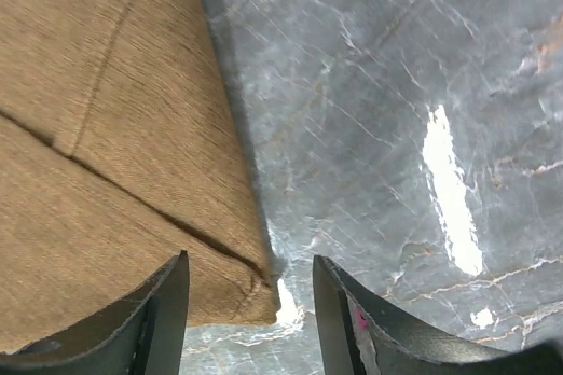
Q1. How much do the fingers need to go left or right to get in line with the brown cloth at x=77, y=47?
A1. 7.8 cm to the left

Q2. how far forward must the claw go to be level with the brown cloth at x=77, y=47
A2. 9.7 cm

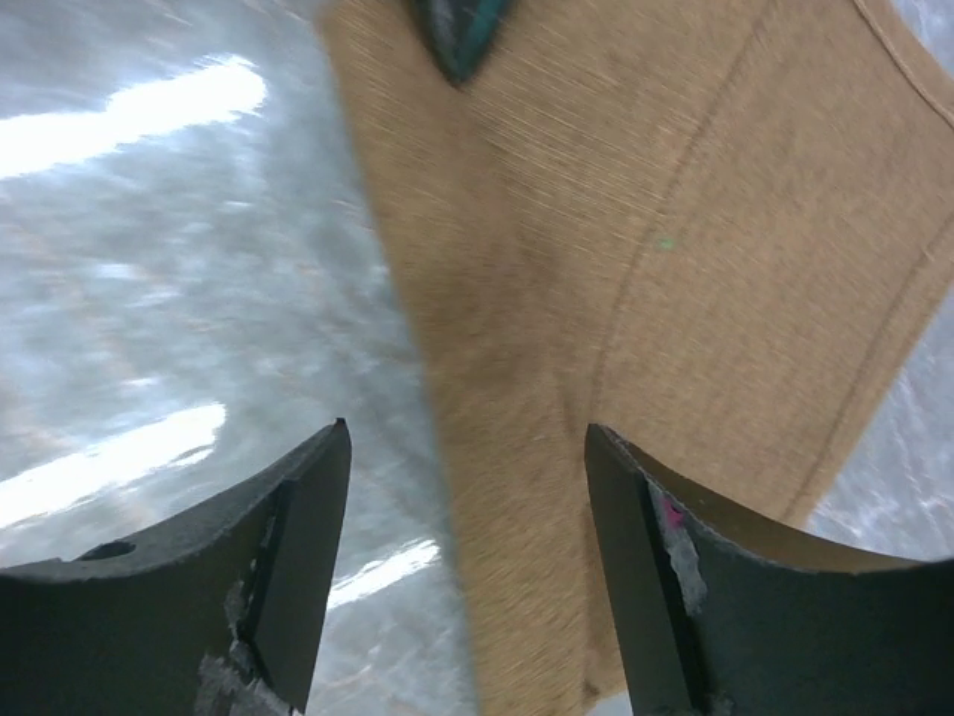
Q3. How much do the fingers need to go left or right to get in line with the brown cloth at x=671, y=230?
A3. 7.3 cm to the right

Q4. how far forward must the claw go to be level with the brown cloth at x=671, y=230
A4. 8.9 cm

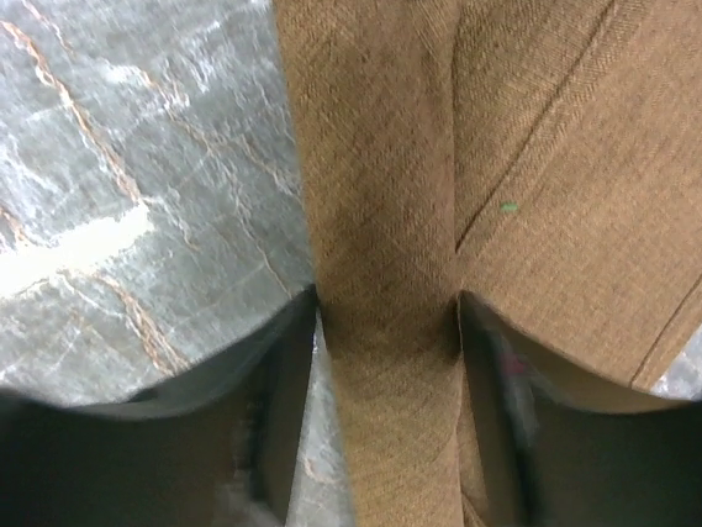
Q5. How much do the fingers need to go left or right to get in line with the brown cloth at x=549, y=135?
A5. 5.5 cm to the right

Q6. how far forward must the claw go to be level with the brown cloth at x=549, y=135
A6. 4.8 cm

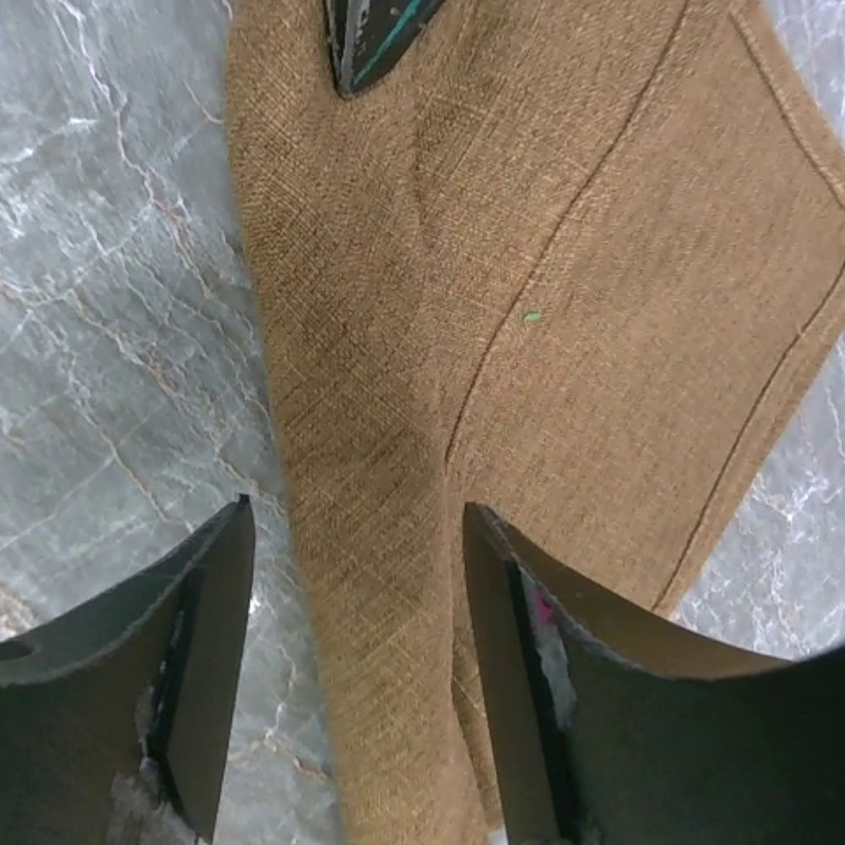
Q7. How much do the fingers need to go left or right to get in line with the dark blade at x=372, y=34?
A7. 0.4 cm to the right

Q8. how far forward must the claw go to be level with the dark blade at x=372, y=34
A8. 6.4 cm

